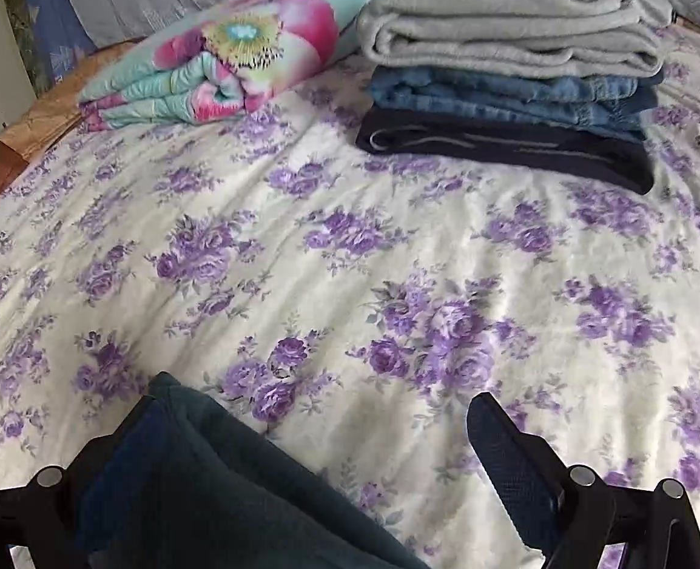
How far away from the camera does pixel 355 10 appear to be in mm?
424

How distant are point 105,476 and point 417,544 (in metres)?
0.107

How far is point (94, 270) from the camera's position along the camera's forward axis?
218mm

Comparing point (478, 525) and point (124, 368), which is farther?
point (124, 368)

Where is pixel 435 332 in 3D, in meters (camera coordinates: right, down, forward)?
(0.040, 0.022, 0.170)

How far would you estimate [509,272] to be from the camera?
186 millimetres

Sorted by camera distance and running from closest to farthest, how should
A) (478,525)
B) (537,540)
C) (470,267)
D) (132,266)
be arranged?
(537,540)
(478,525)
(470,267)
(132,266)

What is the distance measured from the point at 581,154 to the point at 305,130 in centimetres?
23.7

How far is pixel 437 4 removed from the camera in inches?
7.61

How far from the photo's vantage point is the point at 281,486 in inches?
4.50

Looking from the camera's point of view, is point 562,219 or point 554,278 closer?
point 554,278

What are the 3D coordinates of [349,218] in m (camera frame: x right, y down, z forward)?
(0.000, -0.042, 0.235)

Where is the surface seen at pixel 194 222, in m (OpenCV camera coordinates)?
(-0.110, -0.045, 0.248)

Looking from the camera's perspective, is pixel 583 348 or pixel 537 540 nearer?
pixel 537 540

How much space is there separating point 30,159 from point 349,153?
0.584 m

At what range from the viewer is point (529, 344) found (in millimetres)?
155

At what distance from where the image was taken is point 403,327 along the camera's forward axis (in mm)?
175

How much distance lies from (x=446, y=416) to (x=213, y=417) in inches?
3.70

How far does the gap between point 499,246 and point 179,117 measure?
0.378m

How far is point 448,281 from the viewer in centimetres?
18.9

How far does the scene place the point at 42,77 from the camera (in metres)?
0.965

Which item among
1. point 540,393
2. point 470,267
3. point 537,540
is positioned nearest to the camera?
point 537,540

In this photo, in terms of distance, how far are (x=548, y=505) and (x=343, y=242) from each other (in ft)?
0.588
